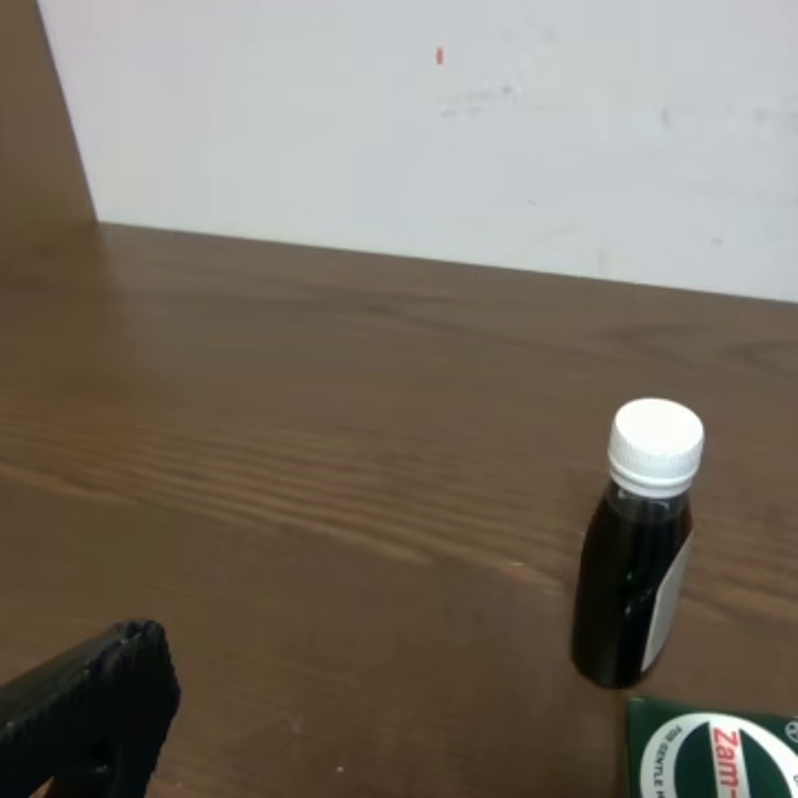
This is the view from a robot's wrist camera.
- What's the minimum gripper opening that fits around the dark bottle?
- approximately 4 centimeters
